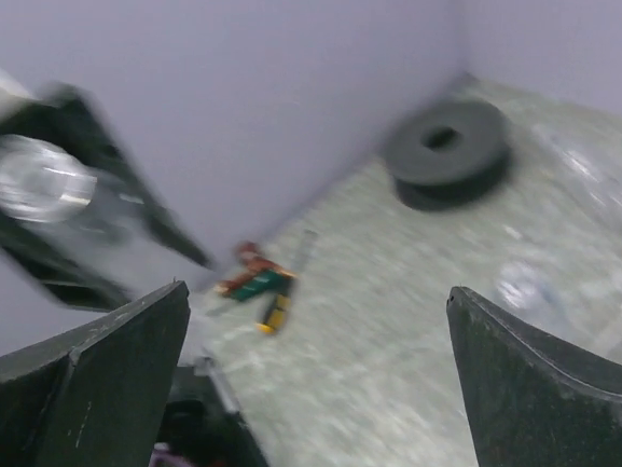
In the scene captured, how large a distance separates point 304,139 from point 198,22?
251 mm

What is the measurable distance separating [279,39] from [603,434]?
2.432 feet

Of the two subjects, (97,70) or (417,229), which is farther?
(417,229)

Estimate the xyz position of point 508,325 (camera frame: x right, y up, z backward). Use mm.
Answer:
(45, -21, -104)

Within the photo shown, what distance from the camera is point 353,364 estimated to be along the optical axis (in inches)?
23.53

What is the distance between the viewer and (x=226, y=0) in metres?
0.661

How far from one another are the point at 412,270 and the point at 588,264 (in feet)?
0.727

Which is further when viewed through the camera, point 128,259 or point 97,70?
point 97,70

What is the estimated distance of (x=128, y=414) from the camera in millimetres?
110

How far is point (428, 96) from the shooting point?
909 millimetres

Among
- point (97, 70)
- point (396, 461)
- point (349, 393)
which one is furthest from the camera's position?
point (97, 70)

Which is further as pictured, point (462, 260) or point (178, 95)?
point (178, 95)

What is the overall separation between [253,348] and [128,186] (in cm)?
45.7

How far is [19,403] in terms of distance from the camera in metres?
0.074

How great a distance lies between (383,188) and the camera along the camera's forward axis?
31.39 inches

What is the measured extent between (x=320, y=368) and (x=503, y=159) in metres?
0.424

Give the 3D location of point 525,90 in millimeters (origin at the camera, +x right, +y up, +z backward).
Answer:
(383, 256, -814)

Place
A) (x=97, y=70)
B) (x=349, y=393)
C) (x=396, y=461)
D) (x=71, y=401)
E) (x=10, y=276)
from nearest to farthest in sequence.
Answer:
1. (x=71, y=401)
2. (x=396, y=461)
3. (x=349, y=393)
4. (x=97, y=70)
5. (x=10, y=276)

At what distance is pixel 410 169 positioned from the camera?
697 mm

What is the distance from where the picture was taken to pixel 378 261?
69.4 centimetres

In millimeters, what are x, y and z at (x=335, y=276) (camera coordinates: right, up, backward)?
(38, -65, -710)

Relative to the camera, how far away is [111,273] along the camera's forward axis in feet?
0.814

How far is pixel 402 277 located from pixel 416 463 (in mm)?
248
